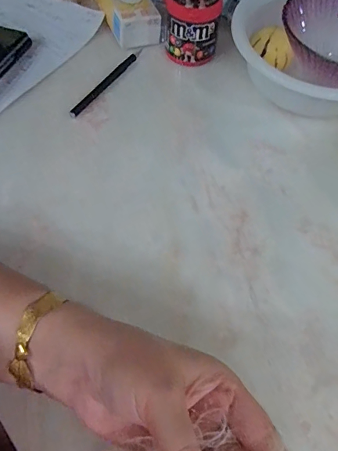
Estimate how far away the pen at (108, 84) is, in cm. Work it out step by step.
Opposite edges: (72, 116), (136, 54)
Physical size across the line of sight: about 10.6 cm
Size in pixels = sqrt((136 - 72)^2 + (116 - 54)^2) = 89 px
Focal length: about 390 px
Depth = focal length * physical size / size in pixels = 390 * 10.6 / 89 = 46.4 cm
